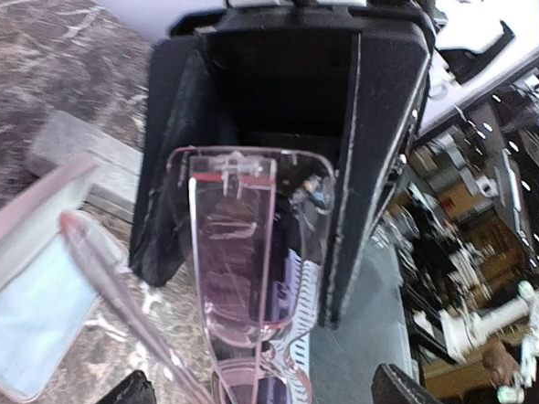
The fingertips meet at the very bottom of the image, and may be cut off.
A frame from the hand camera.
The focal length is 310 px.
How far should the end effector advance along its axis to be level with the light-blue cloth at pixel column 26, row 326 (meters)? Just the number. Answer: 0.068
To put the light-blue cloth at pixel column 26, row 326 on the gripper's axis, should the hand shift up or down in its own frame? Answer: down
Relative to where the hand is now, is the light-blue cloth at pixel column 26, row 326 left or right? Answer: left
